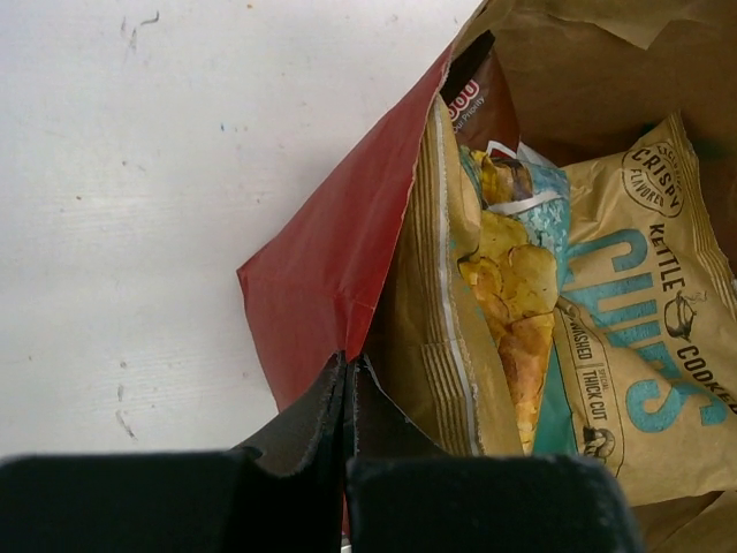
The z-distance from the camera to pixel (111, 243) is 33.7 centimeters.
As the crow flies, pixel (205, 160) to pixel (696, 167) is 33.0 centimeters.
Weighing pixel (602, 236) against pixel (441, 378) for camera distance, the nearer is pixel (441, 378).
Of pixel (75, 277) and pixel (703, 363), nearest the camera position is pixel (703, 363).
